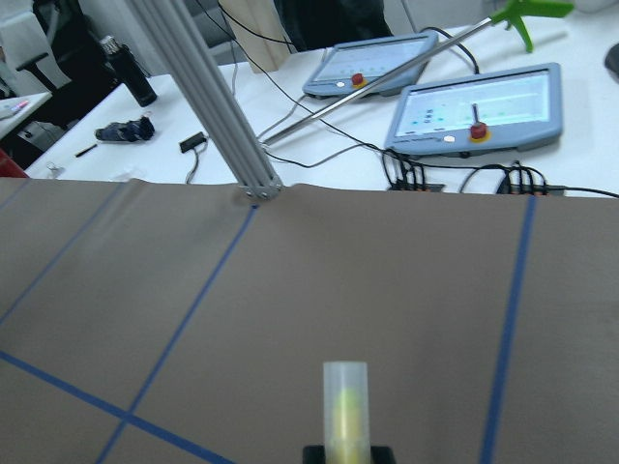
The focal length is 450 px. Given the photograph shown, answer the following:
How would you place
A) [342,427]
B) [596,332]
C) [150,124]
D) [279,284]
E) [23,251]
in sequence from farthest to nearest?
[150,124] → [23,251] → [279,284] → [596,332] → [342,427]

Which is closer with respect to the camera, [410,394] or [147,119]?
[410,394]

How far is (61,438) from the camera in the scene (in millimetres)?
532

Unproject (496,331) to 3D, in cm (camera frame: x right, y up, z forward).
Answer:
(18.3, -9.9, 43.6)

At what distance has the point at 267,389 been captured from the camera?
1.591ft

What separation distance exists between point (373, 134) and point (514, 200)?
1.339ft

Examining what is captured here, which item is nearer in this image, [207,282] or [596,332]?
[596,332]

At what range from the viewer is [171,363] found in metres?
0.552

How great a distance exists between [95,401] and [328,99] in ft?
2.574

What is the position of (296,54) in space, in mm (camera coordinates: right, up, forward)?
(-39, 516, 1309)

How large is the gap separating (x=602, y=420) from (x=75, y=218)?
0.894 m

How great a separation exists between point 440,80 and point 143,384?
0.798 meters

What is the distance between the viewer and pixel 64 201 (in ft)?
3.142

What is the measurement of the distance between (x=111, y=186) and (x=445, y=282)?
0.723 m

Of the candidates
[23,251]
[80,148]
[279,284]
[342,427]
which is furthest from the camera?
[80,148]

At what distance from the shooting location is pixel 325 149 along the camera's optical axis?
36.11 inches

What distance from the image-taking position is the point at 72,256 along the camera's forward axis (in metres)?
0.797

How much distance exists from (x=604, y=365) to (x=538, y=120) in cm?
44.9

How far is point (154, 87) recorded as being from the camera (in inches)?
63.14

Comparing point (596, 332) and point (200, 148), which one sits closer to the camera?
point (596, 332)

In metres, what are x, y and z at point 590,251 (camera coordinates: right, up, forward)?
(0.285, -0.022, 0.451)

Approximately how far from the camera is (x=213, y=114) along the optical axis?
60.7cm

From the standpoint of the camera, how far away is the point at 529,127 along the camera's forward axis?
0.703m
